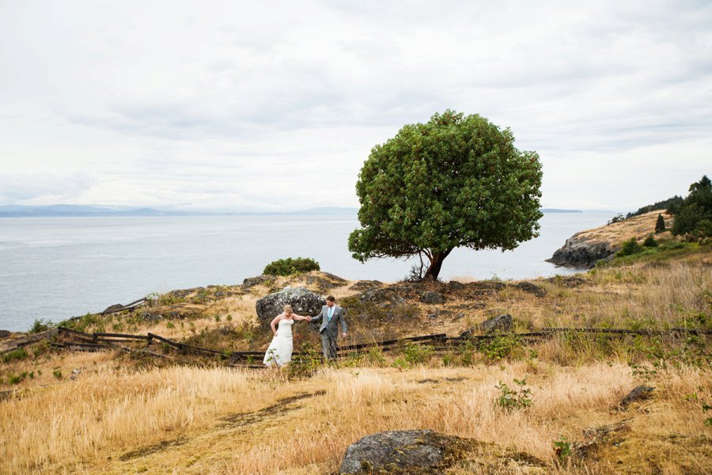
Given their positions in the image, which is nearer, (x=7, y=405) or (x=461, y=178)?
(x=7, y=405)

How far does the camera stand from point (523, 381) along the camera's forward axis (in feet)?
22.4

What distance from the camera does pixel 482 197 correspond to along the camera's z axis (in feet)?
81.0

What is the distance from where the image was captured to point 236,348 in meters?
19.5

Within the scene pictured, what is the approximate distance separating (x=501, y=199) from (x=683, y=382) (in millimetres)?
19739

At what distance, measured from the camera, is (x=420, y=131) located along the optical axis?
26688 millimetres

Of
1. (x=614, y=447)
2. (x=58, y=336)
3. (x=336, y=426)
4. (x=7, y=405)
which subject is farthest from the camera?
(x=58, y=336)

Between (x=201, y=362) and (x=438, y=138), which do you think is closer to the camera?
(x=201, y=362)

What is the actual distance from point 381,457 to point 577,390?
4486mm

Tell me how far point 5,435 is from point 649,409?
10.3 metres

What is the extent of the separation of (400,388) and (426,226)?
16.9 metres

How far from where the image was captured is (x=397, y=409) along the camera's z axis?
671 centimetres

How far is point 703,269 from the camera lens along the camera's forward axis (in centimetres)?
2394

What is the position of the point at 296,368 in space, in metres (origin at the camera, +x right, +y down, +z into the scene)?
(-1.61, 3.53, 11.46)

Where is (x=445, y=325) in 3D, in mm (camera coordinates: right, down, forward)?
(4140, 4103, 19781)

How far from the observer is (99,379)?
10.9 meters

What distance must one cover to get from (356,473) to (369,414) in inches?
107

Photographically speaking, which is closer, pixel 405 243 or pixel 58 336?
pixel 58 336

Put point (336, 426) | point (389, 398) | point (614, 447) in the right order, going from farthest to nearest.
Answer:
point (389, 398) > point (336, 426) > point (614, 447)

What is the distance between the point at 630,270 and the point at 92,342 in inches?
1423

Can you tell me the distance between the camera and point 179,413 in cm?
781

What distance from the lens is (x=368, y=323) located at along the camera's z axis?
21.0 metres

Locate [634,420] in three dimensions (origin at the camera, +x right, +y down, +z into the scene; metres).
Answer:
(3.43, 2.26, 5.25)
